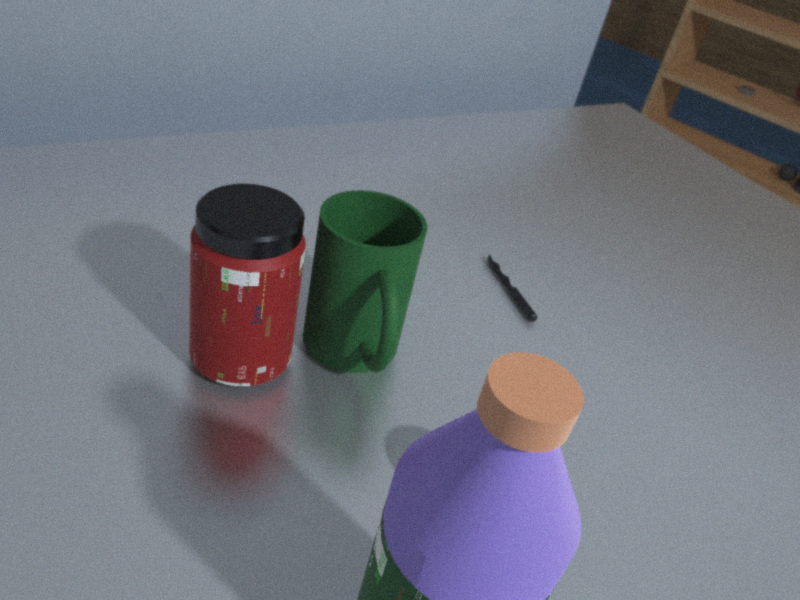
**distance from camera to the mug at pixel [361, 278], in m? Roughly is fine.**
0.42 m.

**distance from camera to the jar at pixel [245, 283], in m? Roughly is fine.**
0.39 m.

**distance from camera to the bottle at pixel [485, 496], in m? Roughly is fine.**
0.22 m.

**distance from camera to the spot at pixel [297, 190], in m? Roughly is fine.**
0.64 m.

